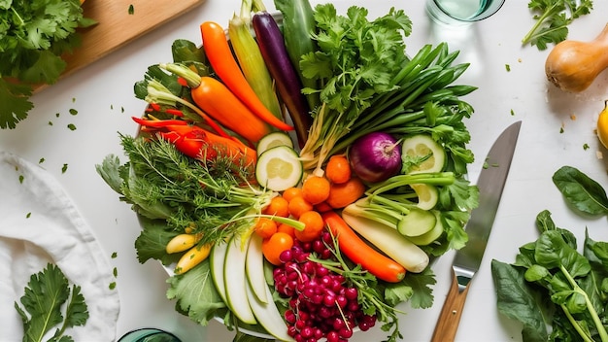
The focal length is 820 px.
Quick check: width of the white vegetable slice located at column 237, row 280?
2.6 centimetres
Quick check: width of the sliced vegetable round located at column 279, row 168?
5.0 centimetres
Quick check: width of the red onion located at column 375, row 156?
5.8 centimetres
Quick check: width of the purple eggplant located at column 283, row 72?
2.9 centimetres
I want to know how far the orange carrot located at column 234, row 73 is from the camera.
97.3 centimetres
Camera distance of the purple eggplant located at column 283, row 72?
97.2 centimetres
